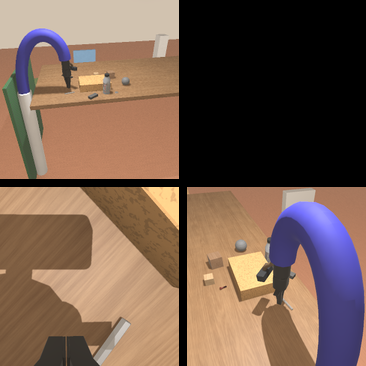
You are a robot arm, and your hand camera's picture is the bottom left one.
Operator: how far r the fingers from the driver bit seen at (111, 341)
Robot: about 0.038 m
